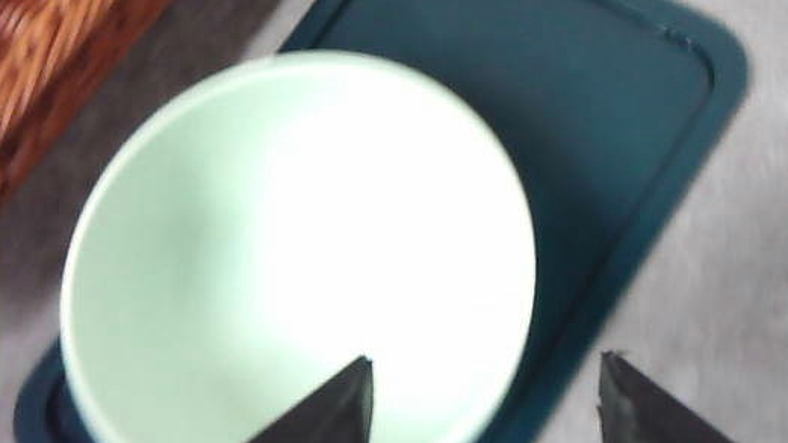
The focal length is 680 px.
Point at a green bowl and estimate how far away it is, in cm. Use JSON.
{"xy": [316, 210], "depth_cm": 23.1}
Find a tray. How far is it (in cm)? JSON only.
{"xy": [607, 86], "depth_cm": 25.4}
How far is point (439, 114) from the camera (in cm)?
19.2
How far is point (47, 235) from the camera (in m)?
0.260
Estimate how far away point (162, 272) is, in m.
0.207
